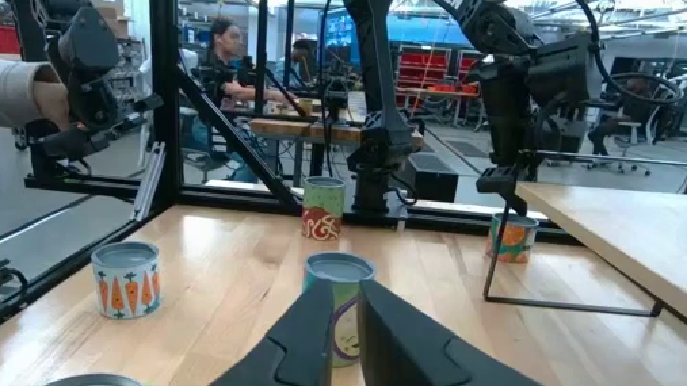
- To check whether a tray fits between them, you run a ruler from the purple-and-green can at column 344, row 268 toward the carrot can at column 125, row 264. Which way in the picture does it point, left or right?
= left
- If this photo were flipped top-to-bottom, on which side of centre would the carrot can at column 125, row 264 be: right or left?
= left
